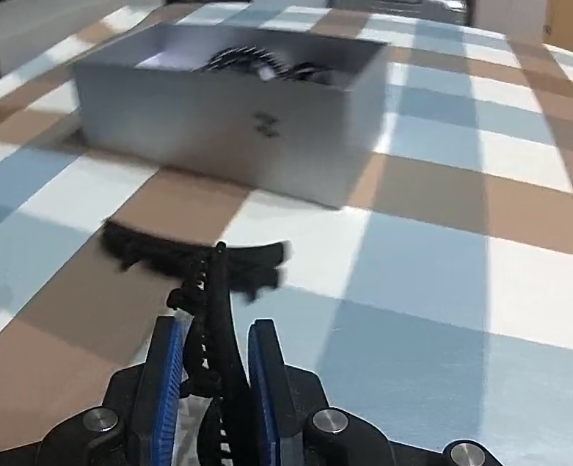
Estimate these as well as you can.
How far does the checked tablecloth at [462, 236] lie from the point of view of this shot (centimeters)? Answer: Its depth is about 21.6 centimeters.
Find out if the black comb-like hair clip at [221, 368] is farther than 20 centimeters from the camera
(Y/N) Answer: N
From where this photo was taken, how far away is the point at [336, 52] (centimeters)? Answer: 27.4 centimeters, roughly.
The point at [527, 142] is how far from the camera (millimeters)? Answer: About 296 millimeters from the camera.
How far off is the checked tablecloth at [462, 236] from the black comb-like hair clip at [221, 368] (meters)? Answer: My estimate is 0.151 meters.
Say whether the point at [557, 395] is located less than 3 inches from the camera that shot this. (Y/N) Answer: N
